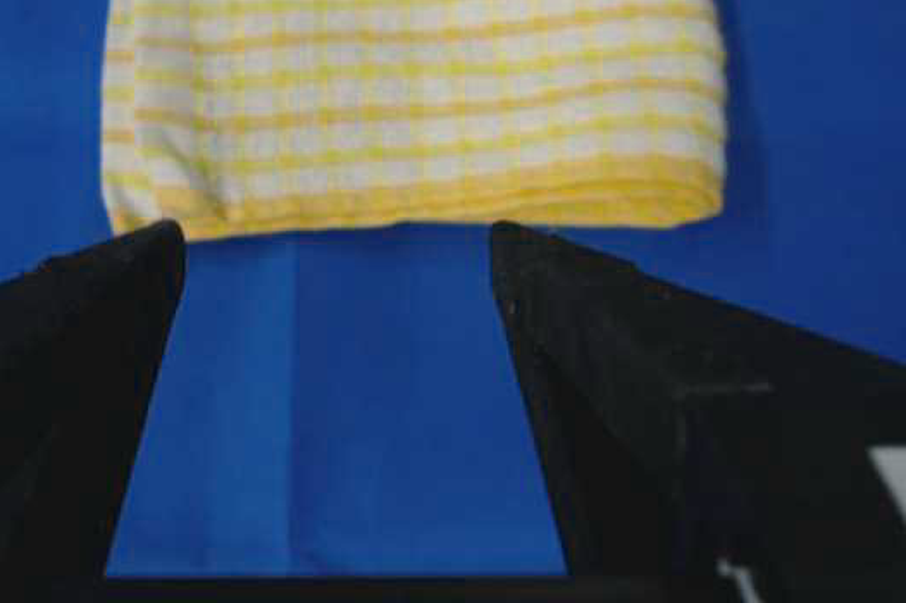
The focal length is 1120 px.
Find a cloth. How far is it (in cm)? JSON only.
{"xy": [455, 24], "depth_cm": 34.8}
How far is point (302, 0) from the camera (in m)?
0.353
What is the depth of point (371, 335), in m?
0.323
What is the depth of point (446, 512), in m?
0.304
